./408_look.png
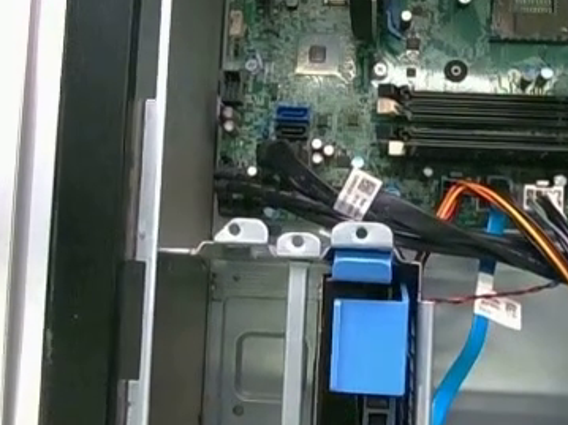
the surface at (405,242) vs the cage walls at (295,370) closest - The cage walls at (295,370).
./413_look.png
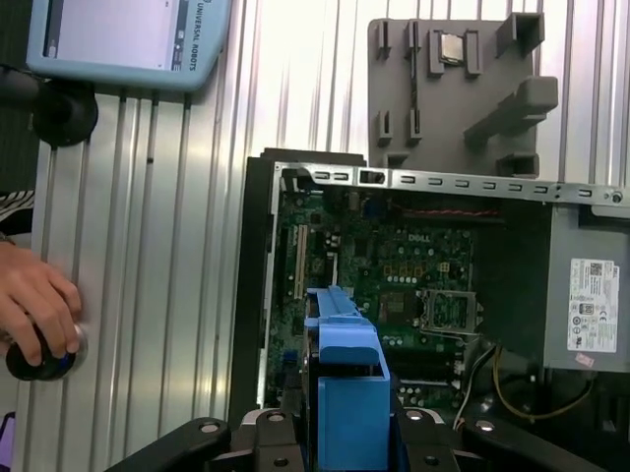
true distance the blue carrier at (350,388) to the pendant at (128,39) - 498 mm.
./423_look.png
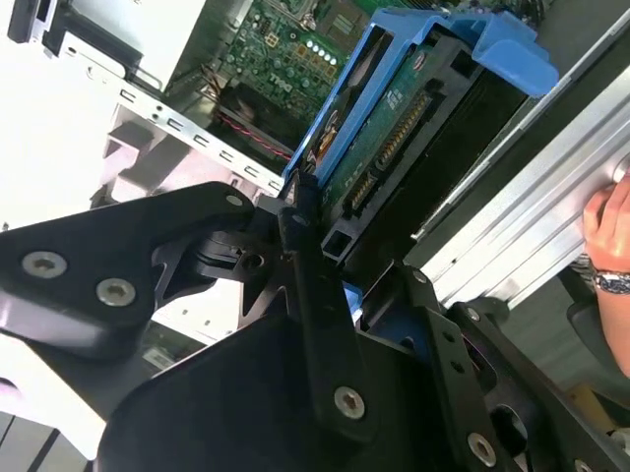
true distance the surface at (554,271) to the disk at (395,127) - 567 mm.
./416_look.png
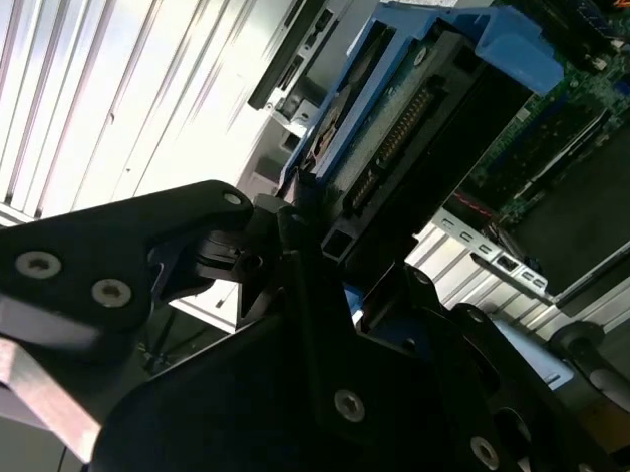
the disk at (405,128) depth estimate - 111 mm.
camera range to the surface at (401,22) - 141 mm.
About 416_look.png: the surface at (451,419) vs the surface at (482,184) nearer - The surface at (451,419).
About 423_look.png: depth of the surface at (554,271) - 567 mm.
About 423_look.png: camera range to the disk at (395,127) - 113 mm.
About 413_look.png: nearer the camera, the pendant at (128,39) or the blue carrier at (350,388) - The blue carrier.
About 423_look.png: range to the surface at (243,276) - 109 mm.
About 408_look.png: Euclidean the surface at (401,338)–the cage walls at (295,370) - 32 mm.
